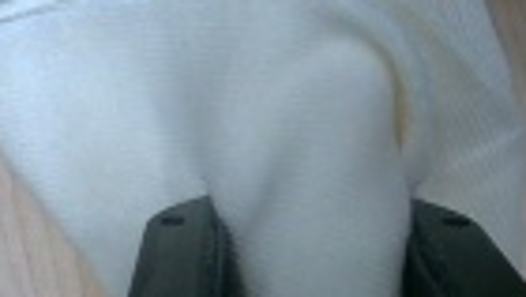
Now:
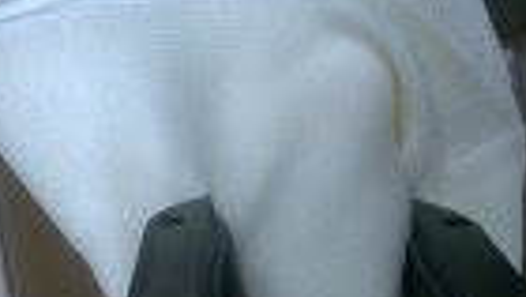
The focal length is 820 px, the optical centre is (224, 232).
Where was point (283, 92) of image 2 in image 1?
moved
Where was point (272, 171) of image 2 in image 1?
moved
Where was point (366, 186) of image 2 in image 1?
moved
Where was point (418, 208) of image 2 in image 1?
on the gripper
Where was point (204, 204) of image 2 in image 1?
moved
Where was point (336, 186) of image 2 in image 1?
moved
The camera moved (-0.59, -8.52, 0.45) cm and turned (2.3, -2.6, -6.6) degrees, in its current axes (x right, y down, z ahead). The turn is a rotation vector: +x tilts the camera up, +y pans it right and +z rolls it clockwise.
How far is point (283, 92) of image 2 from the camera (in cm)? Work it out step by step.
Same point in image 1: it moved, so can't triangulate
Depth by eye ≈ 9.7 cm
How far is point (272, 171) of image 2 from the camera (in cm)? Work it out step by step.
Same point in image 1: it moved, so can't triangulate
Depth by eye ≈ 9.7 cm
